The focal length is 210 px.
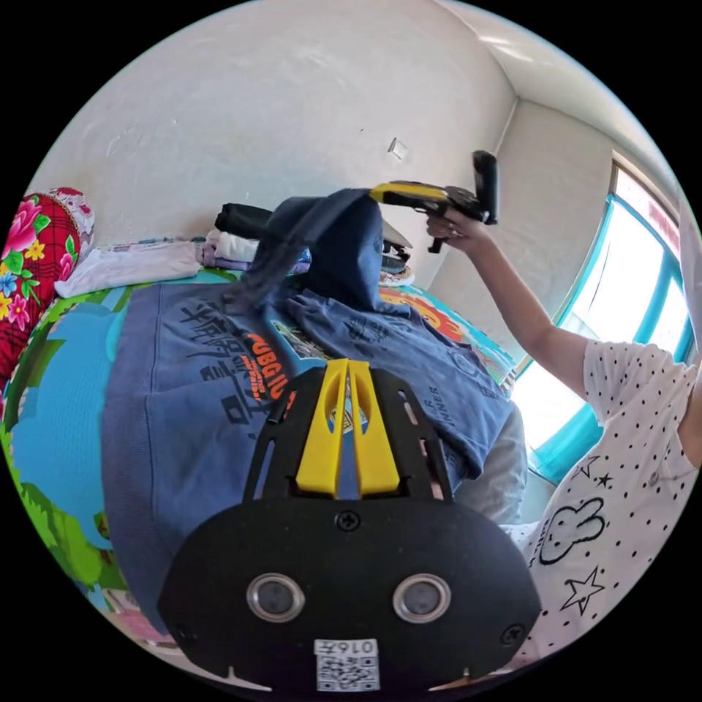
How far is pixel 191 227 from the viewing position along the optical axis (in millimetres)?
638

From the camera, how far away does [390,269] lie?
98.9 cm

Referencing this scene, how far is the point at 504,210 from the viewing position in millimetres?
1404

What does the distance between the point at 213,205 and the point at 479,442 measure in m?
1.248

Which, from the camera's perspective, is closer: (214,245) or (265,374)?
(265,374)

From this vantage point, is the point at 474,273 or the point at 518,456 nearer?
the point at 518,456

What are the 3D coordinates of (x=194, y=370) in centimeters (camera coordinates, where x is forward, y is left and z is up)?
(24.8, 23.6, -1.7)

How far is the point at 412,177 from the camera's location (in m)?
1.084

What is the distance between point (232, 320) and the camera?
0.349m

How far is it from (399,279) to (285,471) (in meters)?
1.129

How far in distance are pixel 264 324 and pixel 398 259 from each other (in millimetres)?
811

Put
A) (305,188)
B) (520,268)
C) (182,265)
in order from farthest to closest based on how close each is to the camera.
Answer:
(520,268) > (305,188) > (182,265)

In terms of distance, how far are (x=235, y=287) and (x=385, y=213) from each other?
1.292 metres

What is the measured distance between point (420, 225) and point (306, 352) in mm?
1775

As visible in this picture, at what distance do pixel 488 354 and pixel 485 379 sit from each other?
306 mm

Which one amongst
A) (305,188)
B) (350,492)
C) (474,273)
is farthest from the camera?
(474,273)

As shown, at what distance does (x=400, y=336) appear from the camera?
54.7cm

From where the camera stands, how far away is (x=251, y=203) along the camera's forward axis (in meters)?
0.738

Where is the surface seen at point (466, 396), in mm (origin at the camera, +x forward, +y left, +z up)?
(440, -262, -90)

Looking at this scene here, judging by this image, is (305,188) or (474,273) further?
(474,273)

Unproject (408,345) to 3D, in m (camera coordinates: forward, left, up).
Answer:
(0.525, -0.139, 0.034)

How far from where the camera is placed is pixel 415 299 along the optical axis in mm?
1008

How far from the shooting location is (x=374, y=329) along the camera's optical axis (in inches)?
20.63
